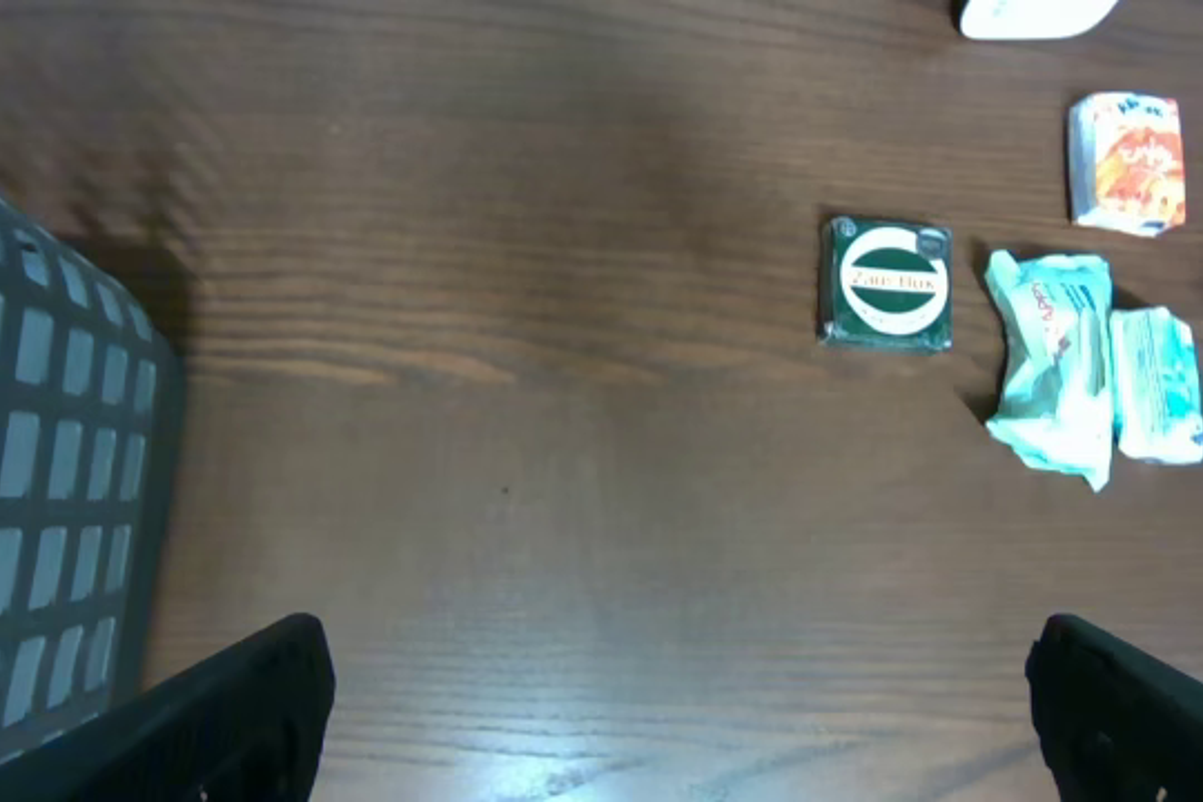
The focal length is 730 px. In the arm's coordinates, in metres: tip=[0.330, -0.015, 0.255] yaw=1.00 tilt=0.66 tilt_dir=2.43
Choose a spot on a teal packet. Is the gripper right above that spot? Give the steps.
Teal packet: at (1052, 292)
Where the gripper would land: (609, 575)
Offset right in the image ≈ 0.220 m
Offset up in the image ≈ 0.144 m
Image right, in the arm's axes = (cos(yaw), sin(yaw)) = (cos(1.00), sin(1.00)) = (0.540, 0.841)
Image up, in the arm's axes = (-sin(yaw), cos(yaw)) = (-0.841, 0.540)
Move = offset right * image right + offset up * image up = 0.220 * (0.540, 0.841) + 0.144 * (-0.841, 0.540) = (-0.002, 0.263) m
New position = tip + move = (0.330, -0.015) + (-0.002, 0.263) = (0.328, 0.248) m
Distance to move = sqrt((-0.002)^2 + 0.263^2) = 0.263 m
Lined up (within 0.02 m)? 0.263 >= 0.02, so no
